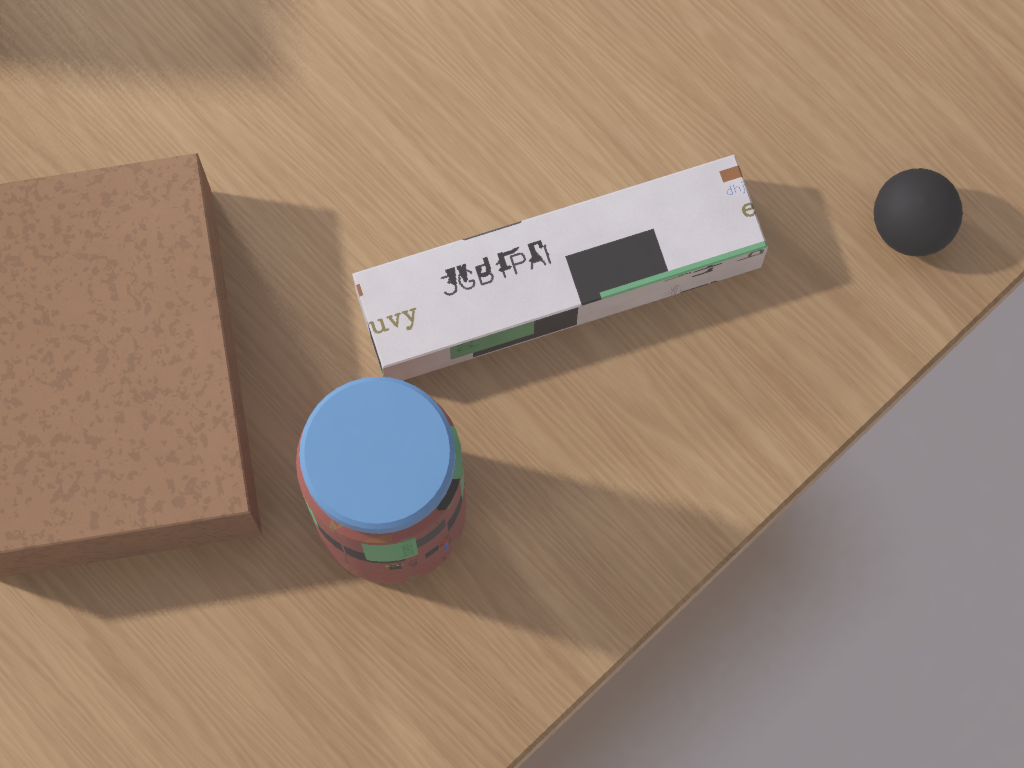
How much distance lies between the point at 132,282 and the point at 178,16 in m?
0.16

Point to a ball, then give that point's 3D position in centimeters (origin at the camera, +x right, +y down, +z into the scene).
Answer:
(918,212), at (18.0, -7.6, 125.3)

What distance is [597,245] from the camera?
125.2 centimetres

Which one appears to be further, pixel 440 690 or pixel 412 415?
pixel 440 690

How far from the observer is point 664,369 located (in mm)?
1278

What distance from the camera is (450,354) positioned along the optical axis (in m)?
1.26

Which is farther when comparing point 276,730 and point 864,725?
point 864,725

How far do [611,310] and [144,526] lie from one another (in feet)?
0.77

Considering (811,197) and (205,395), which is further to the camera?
(811,197)

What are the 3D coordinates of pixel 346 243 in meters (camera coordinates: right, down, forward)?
(-0.076, -0.064, 1.290)

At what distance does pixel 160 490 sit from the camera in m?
1.20

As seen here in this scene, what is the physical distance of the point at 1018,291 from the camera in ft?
6.59

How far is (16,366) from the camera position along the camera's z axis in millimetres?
1216

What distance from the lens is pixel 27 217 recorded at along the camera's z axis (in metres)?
1.23

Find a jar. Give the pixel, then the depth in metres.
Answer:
[383, 479], 1.126 metres

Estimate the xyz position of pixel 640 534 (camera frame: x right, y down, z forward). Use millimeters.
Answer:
(57, 67, 1262)

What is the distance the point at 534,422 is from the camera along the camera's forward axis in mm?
1273

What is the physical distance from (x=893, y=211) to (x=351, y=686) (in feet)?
1.05

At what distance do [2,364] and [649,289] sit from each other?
286 mm
